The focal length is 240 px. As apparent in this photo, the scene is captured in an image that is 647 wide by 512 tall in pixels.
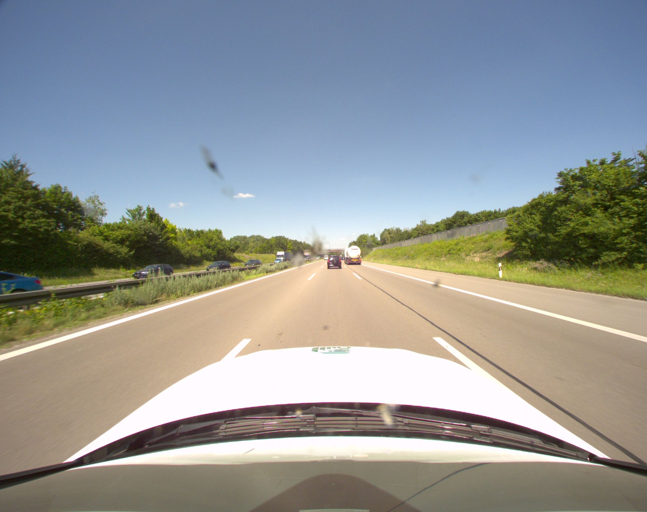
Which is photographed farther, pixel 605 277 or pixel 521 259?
pixel 521 259

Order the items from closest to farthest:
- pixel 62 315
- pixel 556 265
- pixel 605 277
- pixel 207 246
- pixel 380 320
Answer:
pixel 380 320
pixel 62 315
pixel 605 277
pixel 556 265
pixel 207 246

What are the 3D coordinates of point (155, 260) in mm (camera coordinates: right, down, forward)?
(-29364, 955, 41312)

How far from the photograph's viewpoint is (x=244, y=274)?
18.7 m

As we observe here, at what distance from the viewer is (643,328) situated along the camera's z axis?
16.0 ft

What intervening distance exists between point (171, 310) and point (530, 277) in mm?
16312

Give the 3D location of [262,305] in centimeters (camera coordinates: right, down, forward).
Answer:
(-207, 159, 764)

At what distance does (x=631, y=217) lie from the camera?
1168cm

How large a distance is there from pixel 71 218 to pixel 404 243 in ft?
212

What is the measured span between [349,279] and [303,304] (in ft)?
28.0

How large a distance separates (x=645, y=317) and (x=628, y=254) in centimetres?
937

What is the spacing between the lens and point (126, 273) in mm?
33238

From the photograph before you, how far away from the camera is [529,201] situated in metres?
17.6

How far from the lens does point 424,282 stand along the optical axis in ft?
44.1

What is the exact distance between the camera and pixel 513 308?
686cm

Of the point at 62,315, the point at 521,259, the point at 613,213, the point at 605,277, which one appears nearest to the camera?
the point at 62,315

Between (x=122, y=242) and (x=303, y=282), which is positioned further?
(x=122, y=242)

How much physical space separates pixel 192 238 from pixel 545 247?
244 feet

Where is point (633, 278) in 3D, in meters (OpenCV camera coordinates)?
(13.68, 1.05, 10.85)

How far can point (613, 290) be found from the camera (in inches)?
352

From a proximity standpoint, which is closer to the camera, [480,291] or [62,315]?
[62,315]

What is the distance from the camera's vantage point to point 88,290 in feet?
23.8

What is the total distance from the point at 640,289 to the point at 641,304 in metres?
1.47
